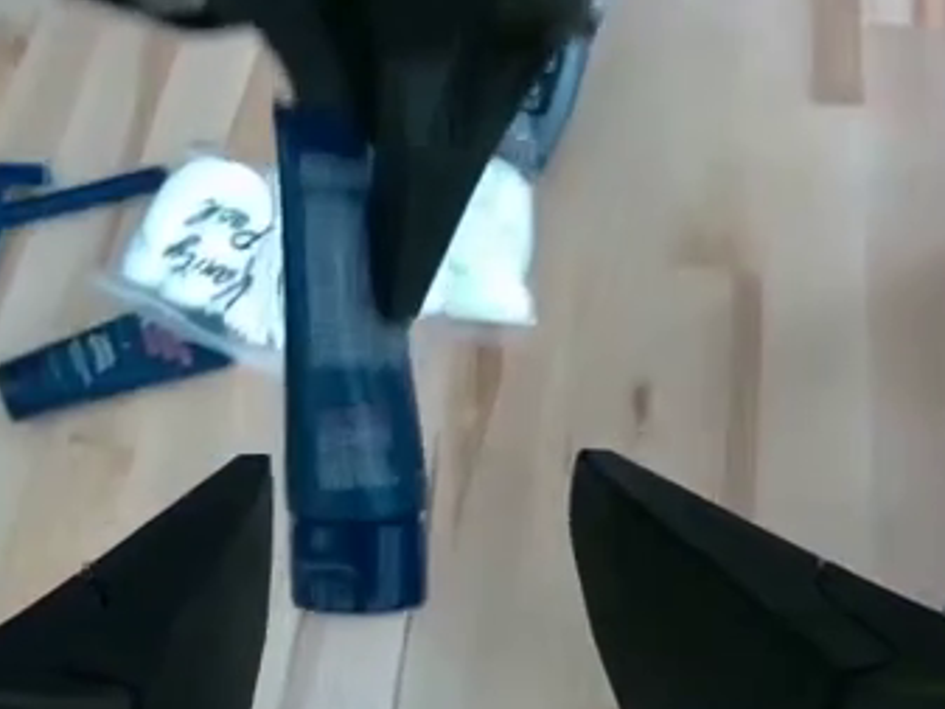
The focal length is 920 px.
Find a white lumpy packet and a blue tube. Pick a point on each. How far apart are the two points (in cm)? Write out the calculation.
White lumpy packet: pixel (200, 273), depth ≈ 41.4 cm
Blue tube: pixel (354, 469), depth ≈ 18.3 cm
Offset in the image plane ≈ 9.0 cm
Depth offset = 41.4 - 18.3 = 23.1 cm
Total distance = sqrt(offset in the image plane^2 + depth offset^2) = sqrt(9.0^2 + 23.1^2) = 24.8 cm
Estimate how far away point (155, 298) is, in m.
0.416
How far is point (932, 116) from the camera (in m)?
0.428
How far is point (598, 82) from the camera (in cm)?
46.0
